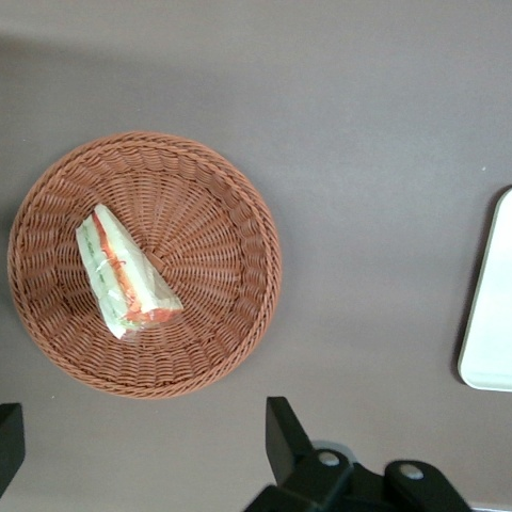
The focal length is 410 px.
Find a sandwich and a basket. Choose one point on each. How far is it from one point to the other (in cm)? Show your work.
Sandwich: at (123, 272), depth ≈ 39.9 cm
Basket: at (213, 175), depth ≈ 43.7 cm
Gap across the image ≈ 13.4 cm
Depth gap = 43.7 - 39.9 = 3.8 cm
Straight-line distance = sqrt(gap across the image^2 + depth gap^2) = sqrt(13.4^2 + 3.8^2) = 13.9 cm
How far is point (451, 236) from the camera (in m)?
0.505
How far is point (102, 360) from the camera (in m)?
0.491
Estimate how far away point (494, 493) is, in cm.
57.7
